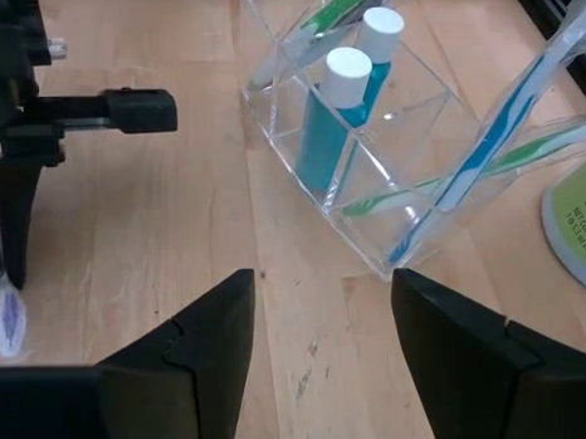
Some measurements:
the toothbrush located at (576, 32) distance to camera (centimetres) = 13.5
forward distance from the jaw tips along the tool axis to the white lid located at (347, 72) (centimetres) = 10.7
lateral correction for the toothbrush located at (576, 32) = right
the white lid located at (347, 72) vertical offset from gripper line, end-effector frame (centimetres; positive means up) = 5.1
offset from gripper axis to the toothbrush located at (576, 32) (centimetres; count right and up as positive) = (8.8, 6.6)
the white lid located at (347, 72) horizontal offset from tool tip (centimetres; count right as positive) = 1.9
